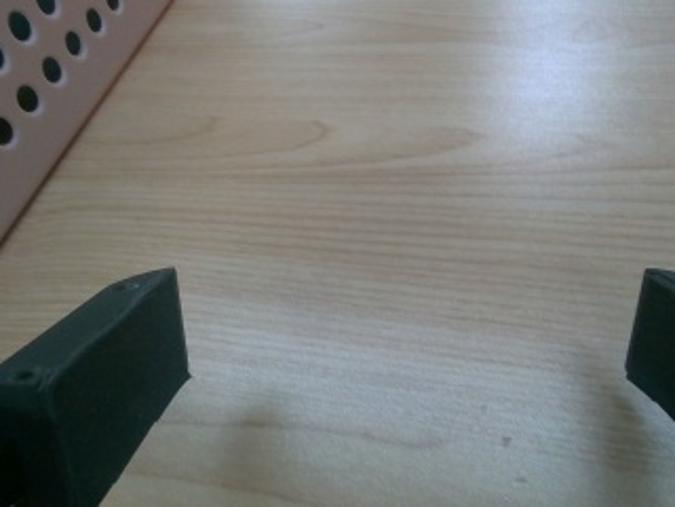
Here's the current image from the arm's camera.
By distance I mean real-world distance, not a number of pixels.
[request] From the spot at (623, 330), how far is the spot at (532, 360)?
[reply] about 2.3 cm
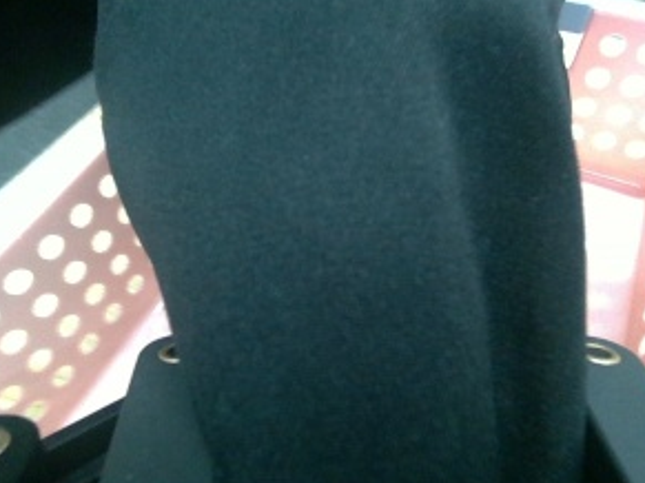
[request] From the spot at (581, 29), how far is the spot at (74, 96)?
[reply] about 129.8 cm
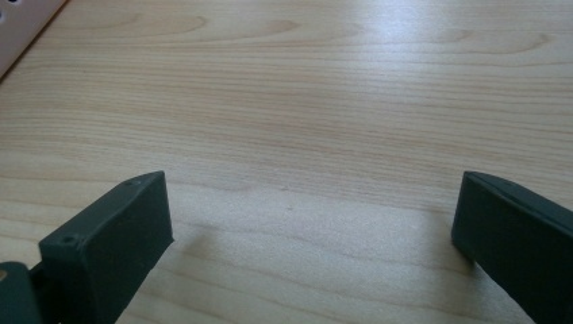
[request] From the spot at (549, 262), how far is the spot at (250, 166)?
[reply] about 8.9 cm
